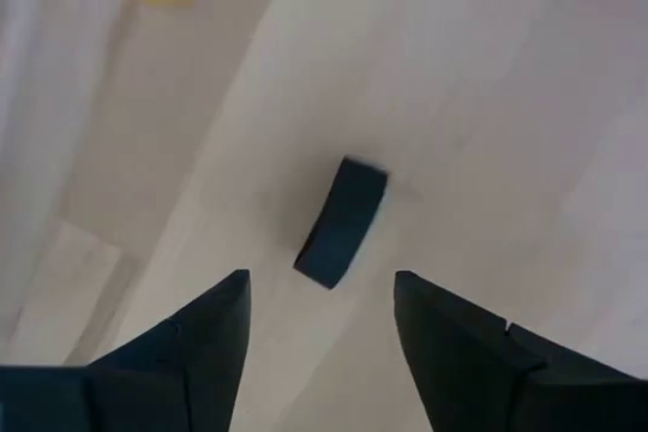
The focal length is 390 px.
**Question:** Longest visible extent of the small black block?
**Answer:** 51 mm end to end.

**Question:** How far away from the viewer does the small black block sit?
**Answer:** About 158 mm from the camera.

**Question:** I need the width of the small black block.
**Answer:** roughly 20 mm

